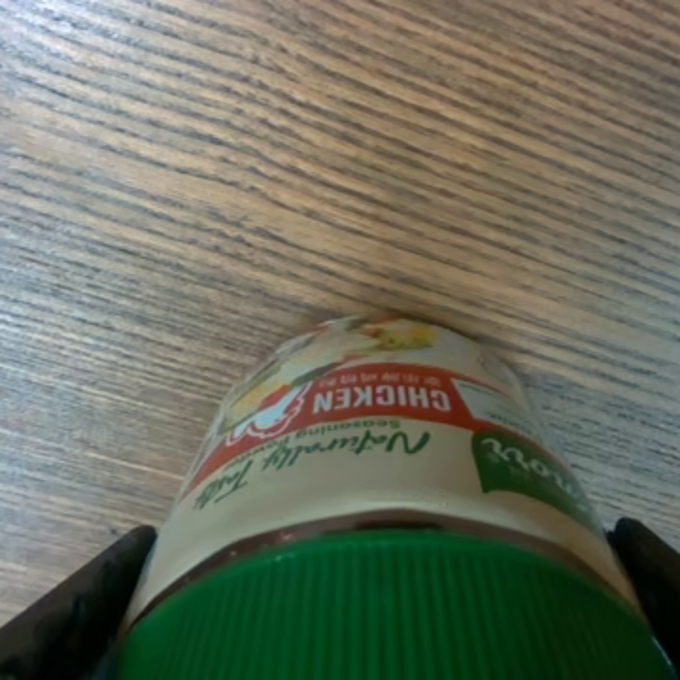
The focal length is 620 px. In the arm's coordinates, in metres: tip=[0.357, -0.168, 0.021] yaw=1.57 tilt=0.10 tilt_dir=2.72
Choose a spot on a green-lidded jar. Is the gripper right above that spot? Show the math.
Green-lidded jar: at (382, 548)
Spot straight below the gripper: (379, 438)
Offset right in the image ≈ -0.001 m
Offset up in the image ≈ 0.023 m (as if seen from straight overhead; perspective puts the point's pixel below the landing spot)
Image right, in the arm's axes = (cos(yaw), sin(yaw)) = (cos(1.57), sin(1.57)) = (0.001, 1.000)
Image up, in the arm's axes = (-sin(yaw), cos(yaw)) = (-1.000, 0.001)
Move = offset right * image right + offset up * image up = -0.001 * (0.001, 1.000) + 0.023 * (-1.000, 0.001) = (-0.023, -0.001) m
Target = tip + move = (0.357, -0.168) + (-0.023, -0.001) = (0.334, -0.169) m
Distance to move = sqrt((-0.023)^2 + (-0.001)^2) = 0.023 m
Lined up (within 0.02 m)? 0.023 >= 0.02, so no
